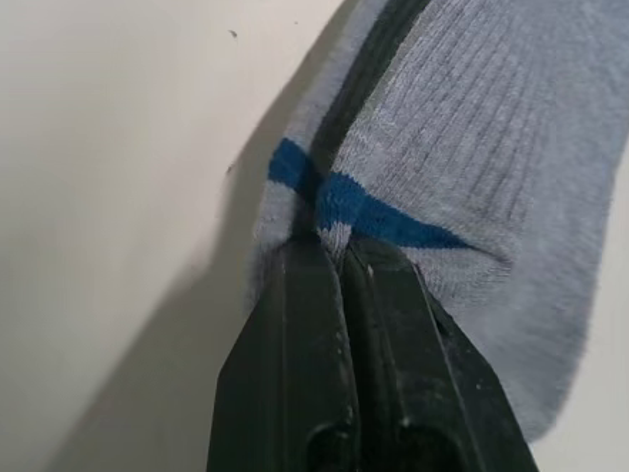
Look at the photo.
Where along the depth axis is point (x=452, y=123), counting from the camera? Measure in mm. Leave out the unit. 111
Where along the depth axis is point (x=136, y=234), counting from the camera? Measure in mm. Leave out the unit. 105
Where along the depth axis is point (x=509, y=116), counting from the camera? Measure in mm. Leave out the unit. 120
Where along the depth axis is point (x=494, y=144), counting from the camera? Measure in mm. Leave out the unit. 116
